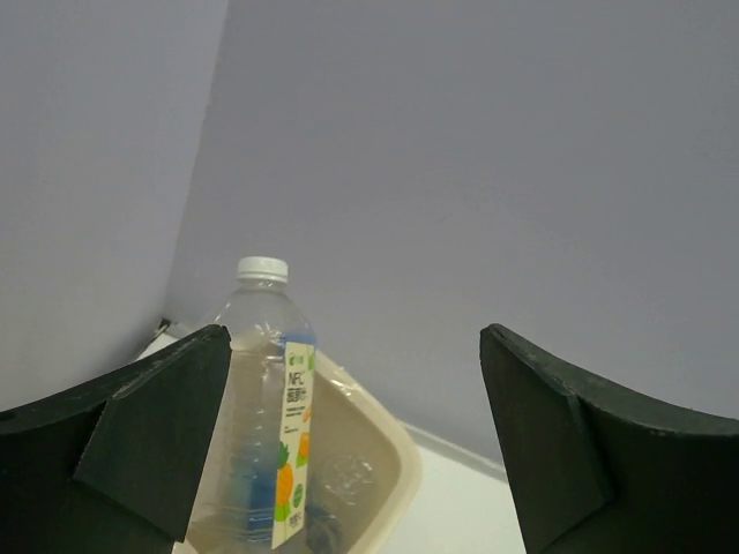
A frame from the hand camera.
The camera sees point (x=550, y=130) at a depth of 51.7cm.
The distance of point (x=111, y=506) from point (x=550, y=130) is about 54.7cm.
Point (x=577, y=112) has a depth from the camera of 50.1cm.
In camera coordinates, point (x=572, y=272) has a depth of 60.6cm.
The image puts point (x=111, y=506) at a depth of 8.2cm.
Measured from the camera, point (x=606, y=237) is 57.5cm away.
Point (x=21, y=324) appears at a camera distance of 40.9cm.
